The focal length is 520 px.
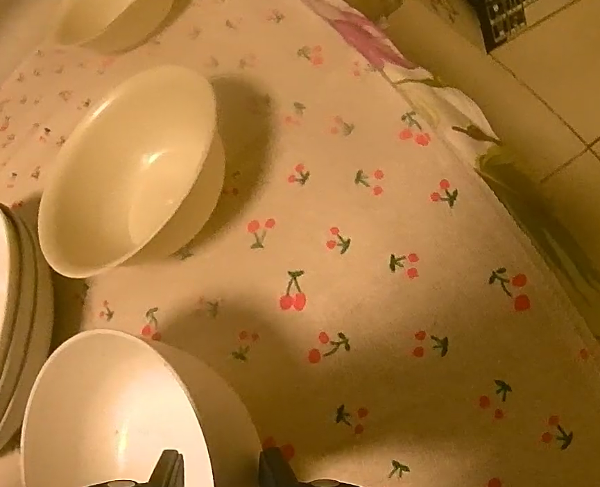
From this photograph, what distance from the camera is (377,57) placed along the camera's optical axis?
23.8 cm

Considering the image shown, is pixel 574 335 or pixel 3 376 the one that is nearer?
pixel 574 335

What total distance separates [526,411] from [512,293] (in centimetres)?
4.1

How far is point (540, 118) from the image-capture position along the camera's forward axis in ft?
1.700

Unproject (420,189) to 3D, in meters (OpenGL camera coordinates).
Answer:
(0.048, 0.022, -0.202)

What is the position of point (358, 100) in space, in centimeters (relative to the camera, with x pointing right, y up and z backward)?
(2.8, 6.5, -22.9)

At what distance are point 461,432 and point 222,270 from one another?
12.4cm

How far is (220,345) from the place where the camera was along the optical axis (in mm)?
216

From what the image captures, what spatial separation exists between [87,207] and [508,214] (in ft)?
0.666

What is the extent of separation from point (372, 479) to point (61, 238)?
0.183 meters

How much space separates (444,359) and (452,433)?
0.085ft

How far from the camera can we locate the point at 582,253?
0.573 feet

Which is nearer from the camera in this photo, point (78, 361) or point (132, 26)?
point (78, 361)

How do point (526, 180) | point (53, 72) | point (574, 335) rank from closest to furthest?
1. point (574, 335)
2. point (526, 180)
3. point (53, 72)

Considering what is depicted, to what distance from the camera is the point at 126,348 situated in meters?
0.160

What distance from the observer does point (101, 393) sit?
175 millimetres

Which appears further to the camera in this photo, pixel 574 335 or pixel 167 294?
pixel 167 294

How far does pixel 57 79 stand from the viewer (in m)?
0.379

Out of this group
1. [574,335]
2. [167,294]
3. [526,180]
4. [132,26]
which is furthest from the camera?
[132,26]

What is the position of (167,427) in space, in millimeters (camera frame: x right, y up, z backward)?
(-47, -65, -173)

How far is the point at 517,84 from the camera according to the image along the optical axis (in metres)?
0.544

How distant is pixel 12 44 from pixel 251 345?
1.370 ft

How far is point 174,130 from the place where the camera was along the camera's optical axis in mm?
261
